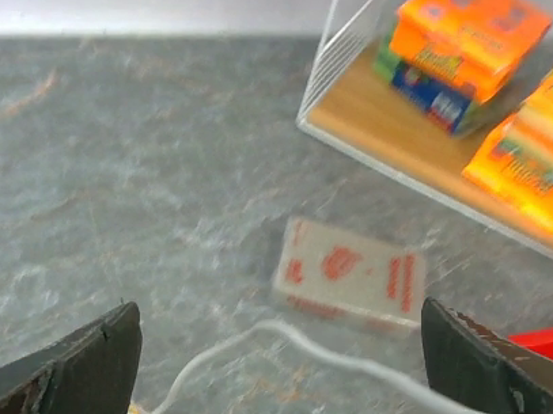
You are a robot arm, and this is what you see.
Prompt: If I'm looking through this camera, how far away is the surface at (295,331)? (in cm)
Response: 38cm

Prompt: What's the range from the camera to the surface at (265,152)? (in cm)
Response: 50cm

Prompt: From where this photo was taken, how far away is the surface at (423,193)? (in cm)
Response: 50cm

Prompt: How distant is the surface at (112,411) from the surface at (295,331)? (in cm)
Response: 26cm

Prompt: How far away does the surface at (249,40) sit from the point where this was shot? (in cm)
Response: 60cm

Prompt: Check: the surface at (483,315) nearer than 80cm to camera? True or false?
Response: True

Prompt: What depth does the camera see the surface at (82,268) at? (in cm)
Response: 39cm

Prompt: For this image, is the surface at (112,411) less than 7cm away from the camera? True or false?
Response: False

